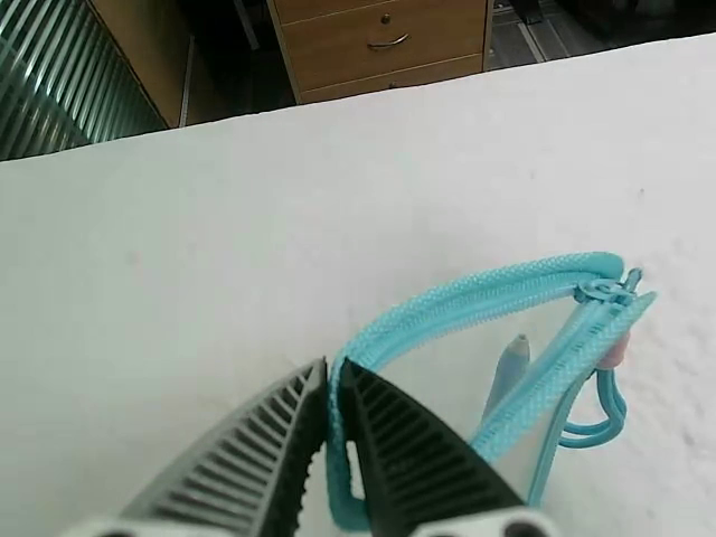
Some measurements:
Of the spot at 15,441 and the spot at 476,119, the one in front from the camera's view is the spot at 15,441.
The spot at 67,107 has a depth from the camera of 0.877 meters.
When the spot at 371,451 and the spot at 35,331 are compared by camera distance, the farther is the spot at 35,331.
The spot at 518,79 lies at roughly 0.443 meters from the camera.
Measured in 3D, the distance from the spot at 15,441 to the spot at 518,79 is 0.473 meters.
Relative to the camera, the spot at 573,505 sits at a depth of 0.276 meters.
